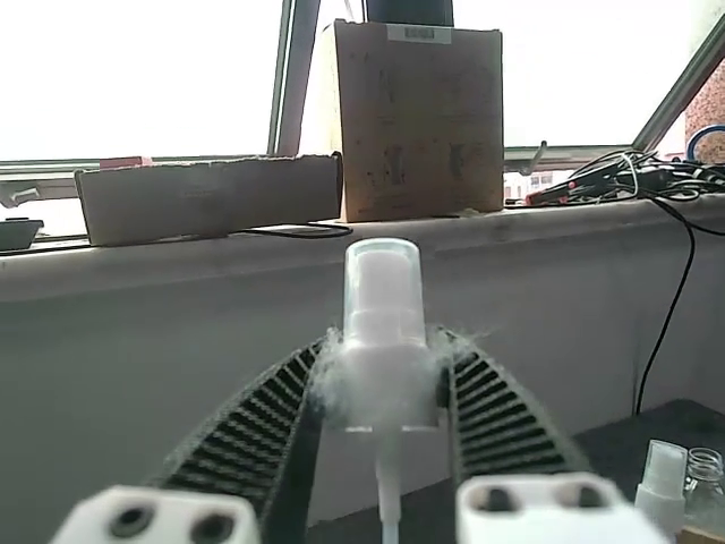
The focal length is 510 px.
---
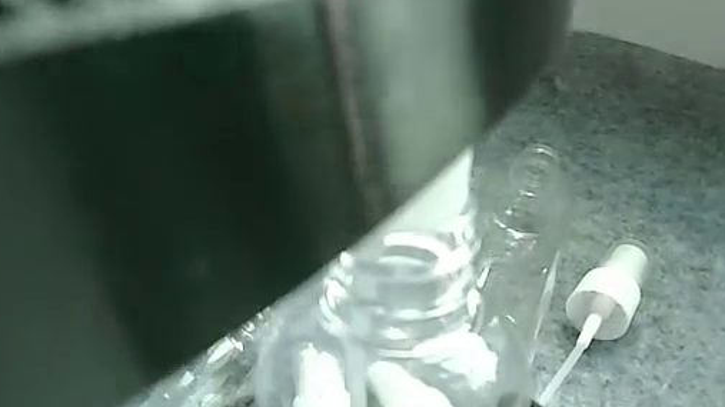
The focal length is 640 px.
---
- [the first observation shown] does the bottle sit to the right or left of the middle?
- right
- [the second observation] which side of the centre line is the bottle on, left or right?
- right
